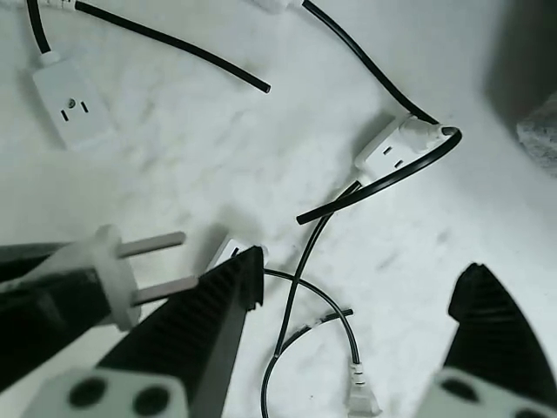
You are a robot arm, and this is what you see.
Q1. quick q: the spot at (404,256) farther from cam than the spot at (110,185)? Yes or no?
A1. yes

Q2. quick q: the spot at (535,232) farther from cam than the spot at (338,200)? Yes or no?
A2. yes

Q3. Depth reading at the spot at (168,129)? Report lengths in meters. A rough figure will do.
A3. approx. 0.26 m

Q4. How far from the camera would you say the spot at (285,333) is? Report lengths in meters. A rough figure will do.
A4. approx. 0.27 m

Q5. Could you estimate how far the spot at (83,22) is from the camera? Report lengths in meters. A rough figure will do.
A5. approx. 0.25 m

